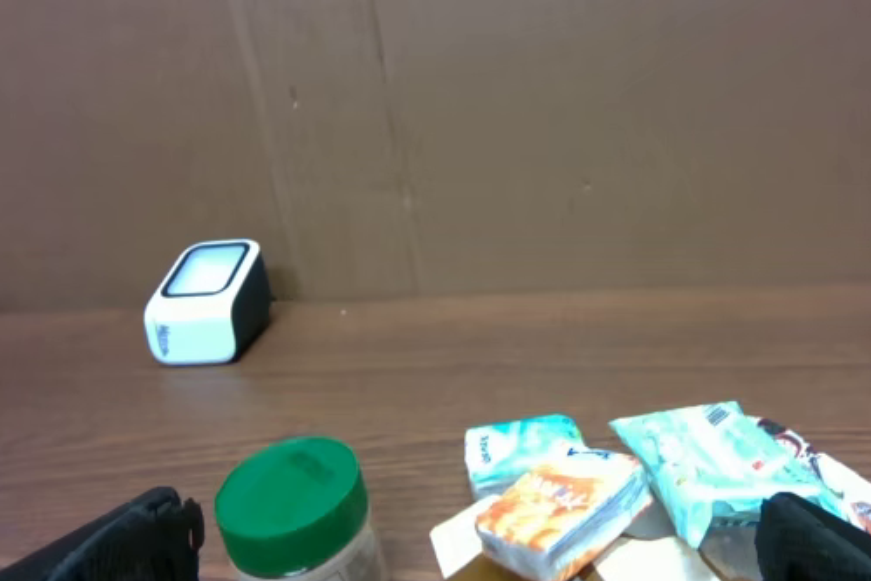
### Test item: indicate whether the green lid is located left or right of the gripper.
left

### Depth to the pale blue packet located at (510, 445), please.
35.3 centimetres

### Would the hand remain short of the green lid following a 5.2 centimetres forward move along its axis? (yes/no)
yes

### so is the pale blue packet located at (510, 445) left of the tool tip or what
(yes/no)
no

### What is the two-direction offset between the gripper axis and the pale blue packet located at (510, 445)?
right 1.3 centimetres, down 15.2 centimetres

